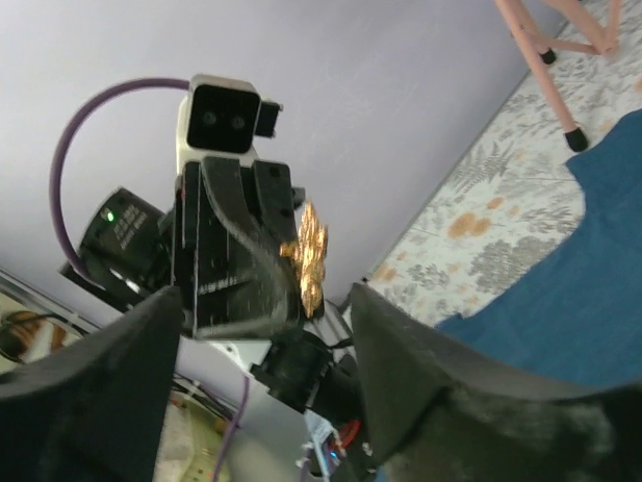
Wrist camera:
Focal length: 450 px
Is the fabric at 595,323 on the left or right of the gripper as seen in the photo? right
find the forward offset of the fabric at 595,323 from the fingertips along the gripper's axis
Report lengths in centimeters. ~10.5 centimeters
